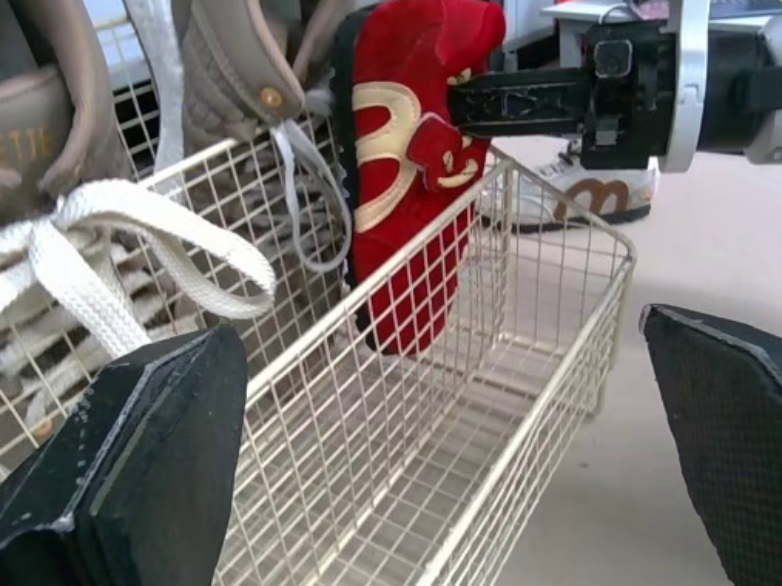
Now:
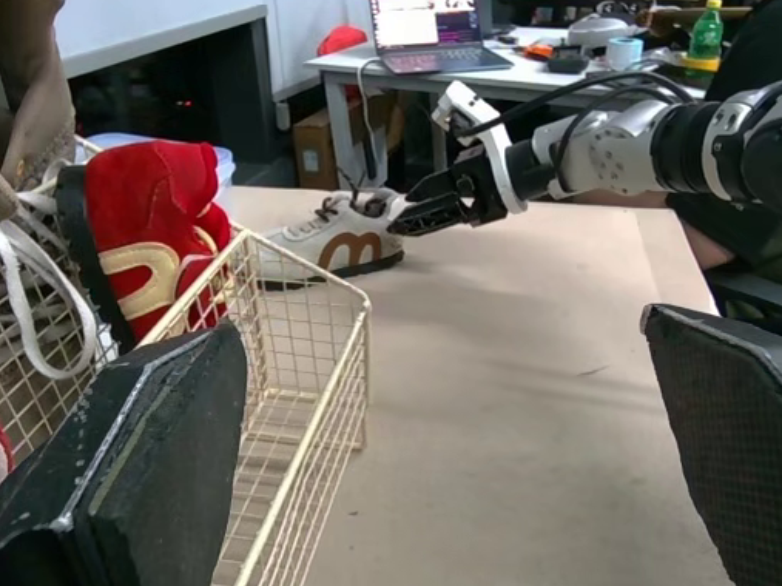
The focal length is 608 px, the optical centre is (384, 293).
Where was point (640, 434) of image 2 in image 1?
out of view
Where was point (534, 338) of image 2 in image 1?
out of view
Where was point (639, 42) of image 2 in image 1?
out of view
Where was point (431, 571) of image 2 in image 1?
[667, 546]
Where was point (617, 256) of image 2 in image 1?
out of view
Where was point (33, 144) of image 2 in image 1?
[318, 53]
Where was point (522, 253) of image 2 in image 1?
out of view
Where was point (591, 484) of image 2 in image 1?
out of view
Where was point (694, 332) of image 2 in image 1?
on the gripper
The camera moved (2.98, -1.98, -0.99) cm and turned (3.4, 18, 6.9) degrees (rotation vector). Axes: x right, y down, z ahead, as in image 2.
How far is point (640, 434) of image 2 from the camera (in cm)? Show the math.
Match in image 1: out of view, so can't triangulate
Estimated depth ≈ 38.3 cm
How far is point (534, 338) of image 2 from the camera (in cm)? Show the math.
Match in image 1: out of view, so can't triangulate
Estimated depth ≈ 47.6 cm
